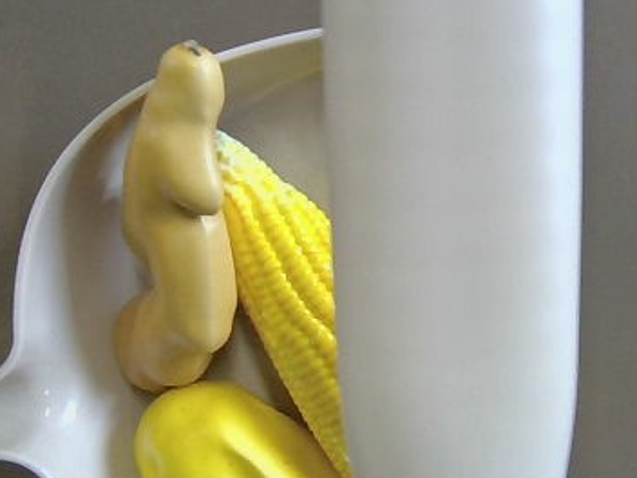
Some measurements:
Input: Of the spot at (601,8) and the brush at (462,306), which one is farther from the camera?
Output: The spot at (601,8).
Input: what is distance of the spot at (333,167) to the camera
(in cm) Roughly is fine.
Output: 11 centimetres.
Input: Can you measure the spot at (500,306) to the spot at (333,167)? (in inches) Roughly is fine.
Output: 1 inch.
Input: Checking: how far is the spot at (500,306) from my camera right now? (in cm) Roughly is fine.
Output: 10 centimetres.
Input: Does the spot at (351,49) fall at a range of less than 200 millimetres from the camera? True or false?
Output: True.
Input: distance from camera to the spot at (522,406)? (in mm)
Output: 103 millimetres.
